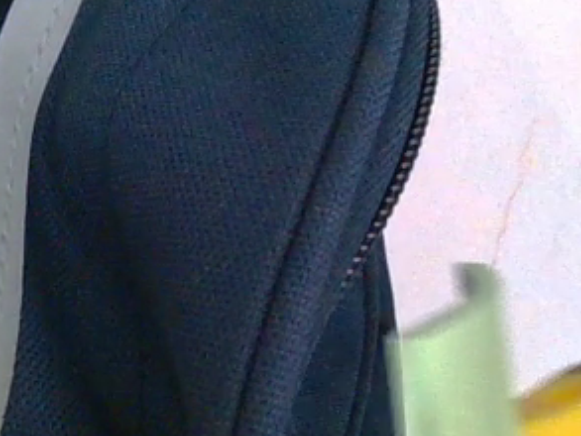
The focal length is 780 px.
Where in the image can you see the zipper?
(387, 199)

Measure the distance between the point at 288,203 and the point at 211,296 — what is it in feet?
0.038

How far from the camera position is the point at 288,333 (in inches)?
2.80

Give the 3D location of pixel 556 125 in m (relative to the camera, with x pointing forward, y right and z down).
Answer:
(0.467, 0.153, -0.054)

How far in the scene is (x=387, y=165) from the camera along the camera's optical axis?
8.2 centimetres

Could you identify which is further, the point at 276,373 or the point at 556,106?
the point at 556,106

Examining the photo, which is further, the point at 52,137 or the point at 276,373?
the point at 52,137

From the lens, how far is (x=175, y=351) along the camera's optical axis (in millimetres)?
77

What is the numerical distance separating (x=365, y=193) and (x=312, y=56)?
16 millimetres

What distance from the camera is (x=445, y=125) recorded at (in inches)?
15.84

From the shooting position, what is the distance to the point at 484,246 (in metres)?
0.398

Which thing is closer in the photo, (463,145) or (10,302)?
(10,302)

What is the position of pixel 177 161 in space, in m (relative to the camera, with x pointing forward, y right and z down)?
(0.084, -0.012, -0.006)

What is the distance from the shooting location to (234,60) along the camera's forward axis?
0.088m

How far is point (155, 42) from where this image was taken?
9.4 centimetres

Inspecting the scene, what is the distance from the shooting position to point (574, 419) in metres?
0.170

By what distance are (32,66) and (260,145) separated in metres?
0.038
